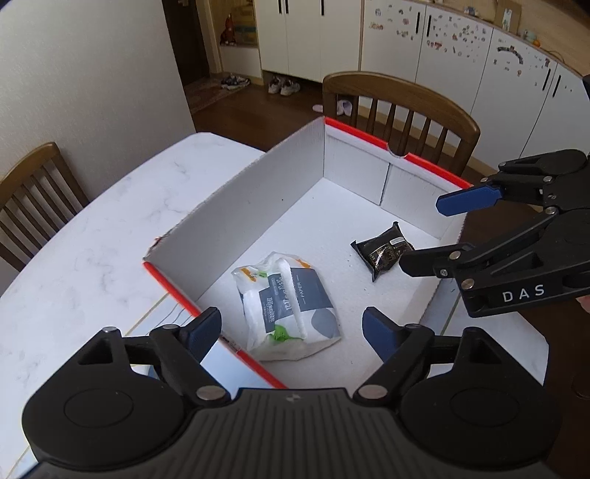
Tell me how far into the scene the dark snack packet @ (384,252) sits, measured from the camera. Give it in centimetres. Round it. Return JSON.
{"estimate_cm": 30}
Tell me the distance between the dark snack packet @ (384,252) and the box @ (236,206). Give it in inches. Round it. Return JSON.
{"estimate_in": 7}
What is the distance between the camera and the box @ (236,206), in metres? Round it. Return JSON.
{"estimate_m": 0.29}
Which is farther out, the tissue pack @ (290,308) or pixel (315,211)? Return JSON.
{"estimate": "pixel (315,211)"}
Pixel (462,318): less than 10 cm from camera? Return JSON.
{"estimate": false}
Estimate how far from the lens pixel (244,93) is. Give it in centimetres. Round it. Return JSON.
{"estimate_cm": 225}
